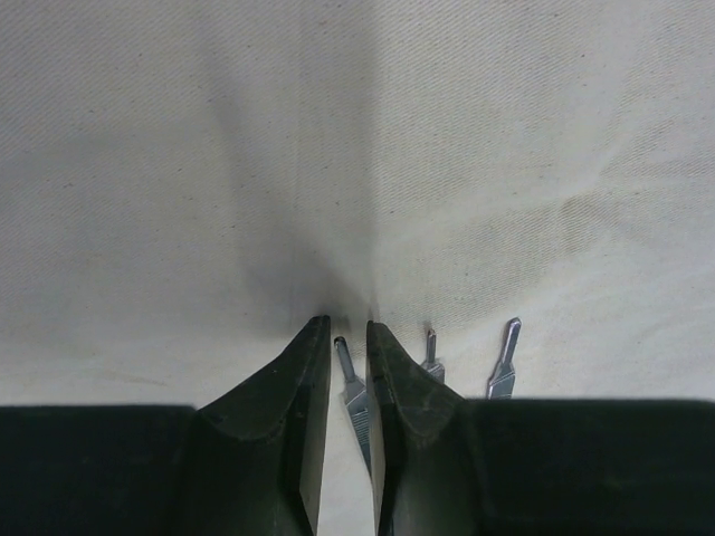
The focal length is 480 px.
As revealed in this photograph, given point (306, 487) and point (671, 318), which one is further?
point (671, 318)

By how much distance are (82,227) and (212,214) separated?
3.2 cm

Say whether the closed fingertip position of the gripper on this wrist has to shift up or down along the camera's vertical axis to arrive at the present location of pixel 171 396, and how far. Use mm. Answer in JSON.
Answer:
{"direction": "down", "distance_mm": 25}

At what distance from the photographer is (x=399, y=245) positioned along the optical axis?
131 mm

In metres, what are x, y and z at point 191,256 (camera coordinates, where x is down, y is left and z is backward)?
(-0.003, 0.043, -0.126)

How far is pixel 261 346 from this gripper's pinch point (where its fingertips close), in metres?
0.03

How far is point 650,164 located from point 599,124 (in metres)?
0.02

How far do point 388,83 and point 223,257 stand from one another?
6.0 centimetres

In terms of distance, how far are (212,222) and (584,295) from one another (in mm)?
115

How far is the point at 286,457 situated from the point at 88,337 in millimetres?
108

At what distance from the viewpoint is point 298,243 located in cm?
12.7

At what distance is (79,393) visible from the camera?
15.5 cm

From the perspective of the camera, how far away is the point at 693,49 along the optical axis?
10.6 cm

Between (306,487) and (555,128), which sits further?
(555,128)

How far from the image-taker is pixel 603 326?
165mm

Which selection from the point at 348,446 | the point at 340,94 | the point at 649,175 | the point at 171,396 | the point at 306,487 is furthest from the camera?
the point at 348,446

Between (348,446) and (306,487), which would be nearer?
(306,487)

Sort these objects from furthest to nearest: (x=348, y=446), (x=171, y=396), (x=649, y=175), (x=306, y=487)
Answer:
(x=348, y=446) > (x=171, y=396) > (x=649, y=175) > (x=306, y=487)

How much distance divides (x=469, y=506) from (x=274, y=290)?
0.351 ft

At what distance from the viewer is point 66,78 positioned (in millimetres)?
94

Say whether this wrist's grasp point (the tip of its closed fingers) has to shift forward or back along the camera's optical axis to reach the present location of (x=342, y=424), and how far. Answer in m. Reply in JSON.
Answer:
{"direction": "forward", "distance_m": 0.035}

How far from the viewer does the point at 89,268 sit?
12.4 centimetres

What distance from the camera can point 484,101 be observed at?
108mm

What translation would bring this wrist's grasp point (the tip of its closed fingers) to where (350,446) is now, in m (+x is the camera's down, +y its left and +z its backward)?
(0.053, -0.001, -0.046)

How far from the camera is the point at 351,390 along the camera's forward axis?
0.17m

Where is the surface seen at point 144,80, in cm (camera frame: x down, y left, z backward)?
(-3.8, 4.3, -9.6)

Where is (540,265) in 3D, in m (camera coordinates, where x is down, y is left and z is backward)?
(-0.001, -0.054, -0.142)
